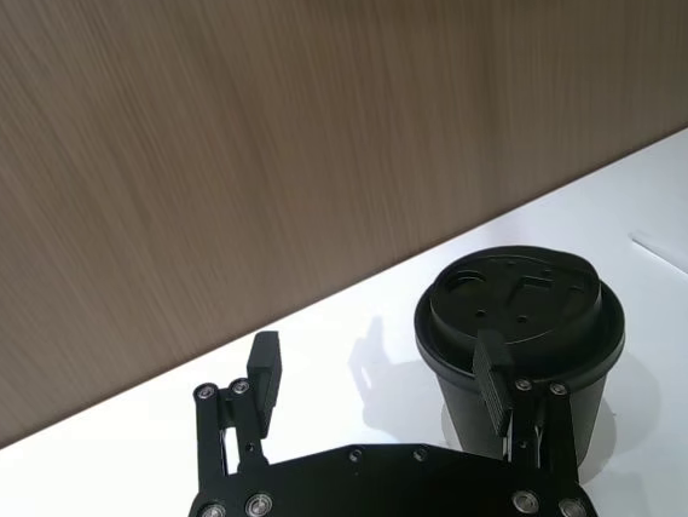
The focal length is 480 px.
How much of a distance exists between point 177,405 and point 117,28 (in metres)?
0.253

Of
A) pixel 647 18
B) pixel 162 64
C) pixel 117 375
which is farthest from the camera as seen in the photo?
pixel 647 18

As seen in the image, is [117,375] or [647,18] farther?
[647,18]

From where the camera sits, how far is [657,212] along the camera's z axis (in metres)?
0.421

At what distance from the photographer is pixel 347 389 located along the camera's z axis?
0.332 metres

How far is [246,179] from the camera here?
0.345 meters

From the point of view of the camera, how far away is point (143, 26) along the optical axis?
28.4 cm

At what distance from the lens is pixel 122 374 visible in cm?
36.8

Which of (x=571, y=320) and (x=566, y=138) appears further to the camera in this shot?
(x=566, y=138)

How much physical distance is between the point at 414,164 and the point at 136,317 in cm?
24.7

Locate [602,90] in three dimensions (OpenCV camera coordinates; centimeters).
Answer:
(25.5, -16.6, 45.4)

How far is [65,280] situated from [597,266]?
0.396 meters

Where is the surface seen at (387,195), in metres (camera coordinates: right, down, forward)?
(0.037, -0.053, 0.399)

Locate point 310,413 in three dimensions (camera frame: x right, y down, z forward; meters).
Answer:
(-0.023, 0.104, 0.323)

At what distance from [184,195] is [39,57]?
111 millimetres

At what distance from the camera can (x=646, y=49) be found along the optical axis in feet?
1.506

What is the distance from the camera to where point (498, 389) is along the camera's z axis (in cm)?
13.8

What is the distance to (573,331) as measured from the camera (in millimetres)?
183

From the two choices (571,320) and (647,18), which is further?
(647,18)

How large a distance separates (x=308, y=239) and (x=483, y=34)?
0.712 feet

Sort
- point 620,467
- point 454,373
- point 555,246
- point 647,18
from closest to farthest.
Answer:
point 454,373, point 620,467, point 555,246, point 647,18

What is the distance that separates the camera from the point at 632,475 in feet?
0.810
